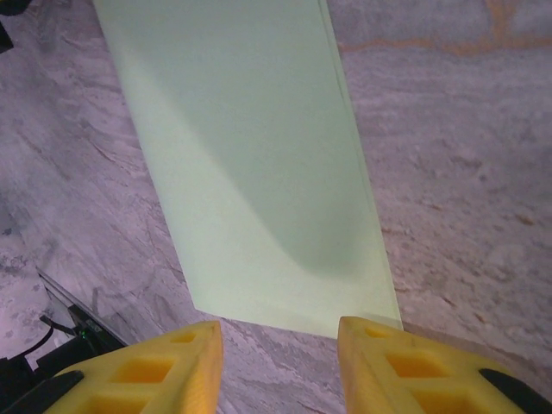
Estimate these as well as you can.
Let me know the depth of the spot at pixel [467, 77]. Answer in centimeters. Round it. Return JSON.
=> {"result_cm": 6}
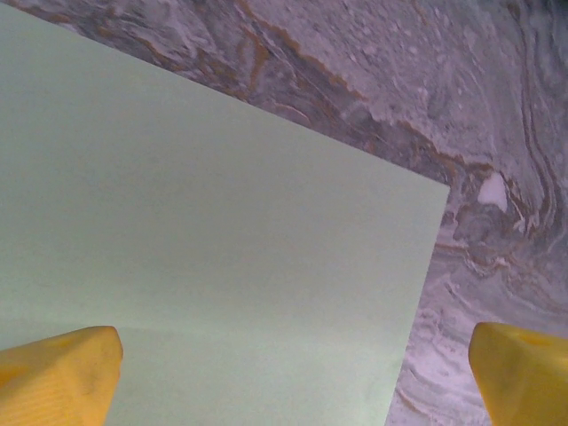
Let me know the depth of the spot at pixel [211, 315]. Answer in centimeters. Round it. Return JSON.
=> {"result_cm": 13}
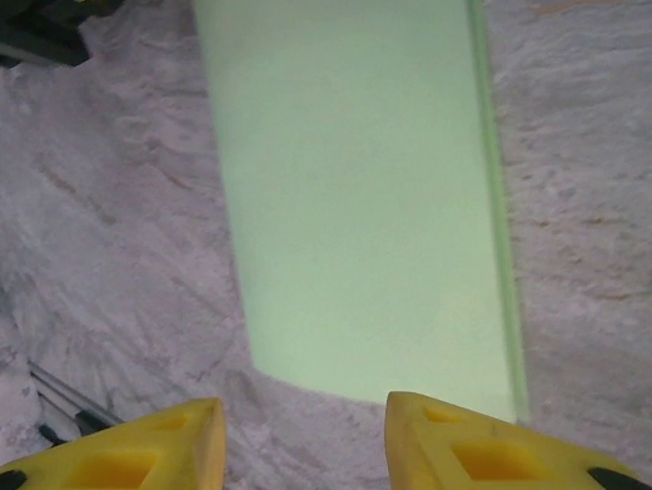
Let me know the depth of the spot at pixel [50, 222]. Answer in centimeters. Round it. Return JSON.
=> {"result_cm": 37}
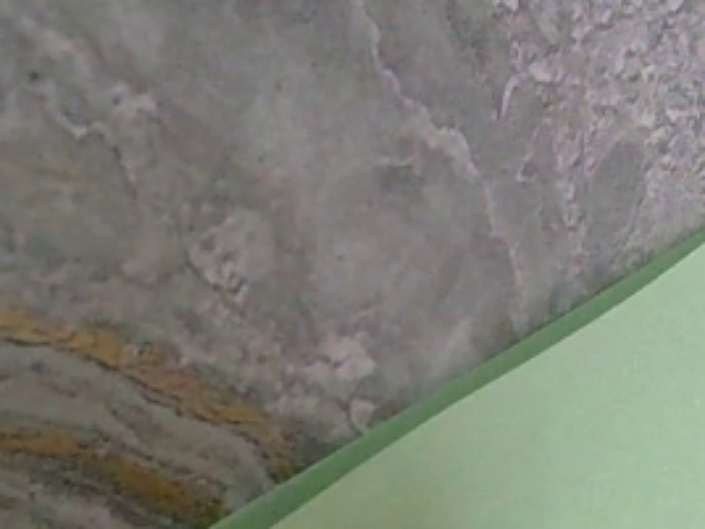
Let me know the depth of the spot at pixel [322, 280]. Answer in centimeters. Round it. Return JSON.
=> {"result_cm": 8}
